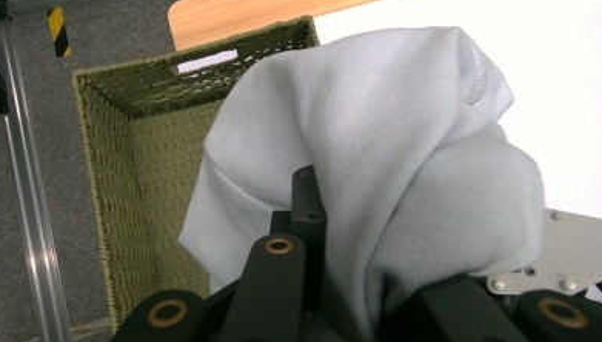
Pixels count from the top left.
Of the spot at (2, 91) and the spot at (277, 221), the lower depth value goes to the spot at (277, 221).
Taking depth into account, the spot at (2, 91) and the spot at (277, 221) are 57.6 inches apart.
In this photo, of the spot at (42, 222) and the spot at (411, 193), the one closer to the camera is the spot at (411, 193).
